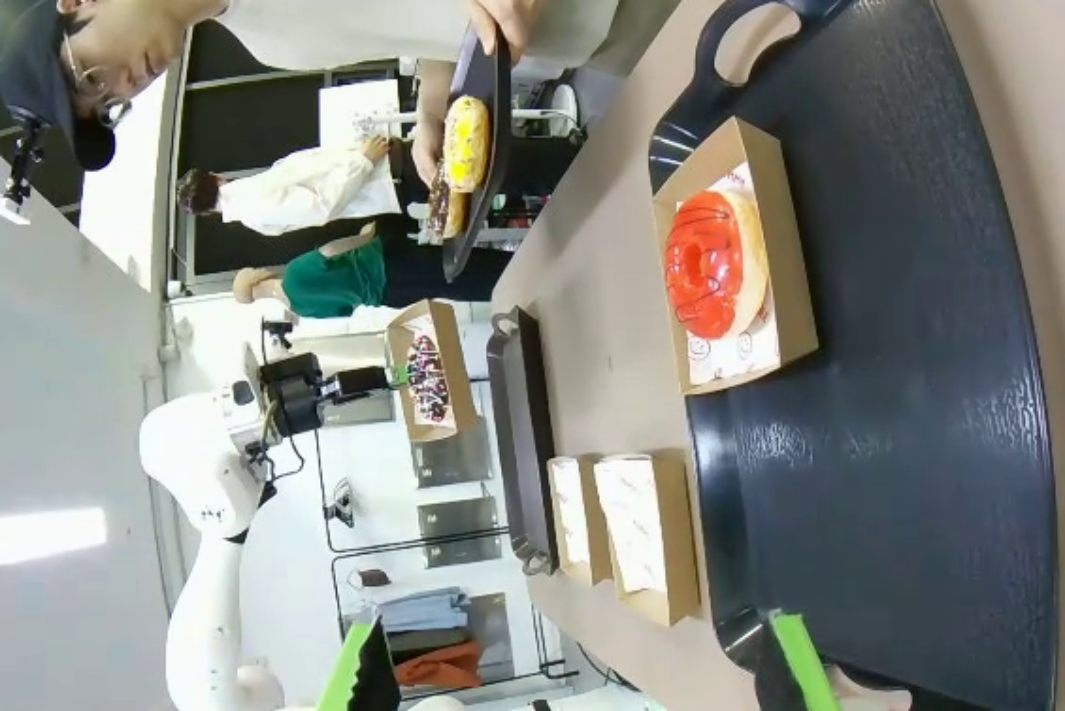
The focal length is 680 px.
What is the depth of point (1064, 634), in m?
0.217
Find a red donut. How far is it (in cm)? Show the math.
Pixel: (715, 268)
Edge pixels: (716, 193), (716, 338)
Size in pixels = 338 − 193 = 145 px
True size ≈ 8.7 cm
Depth = focal length × true size / size in pixels = 680 × 8.7 / 145 = 40.8 cm
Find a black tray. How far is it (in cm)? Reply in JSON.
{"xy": [879, 502], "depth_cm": 32.0}
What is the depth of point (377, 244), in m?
2.838
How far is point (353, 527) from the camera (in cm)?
412.2
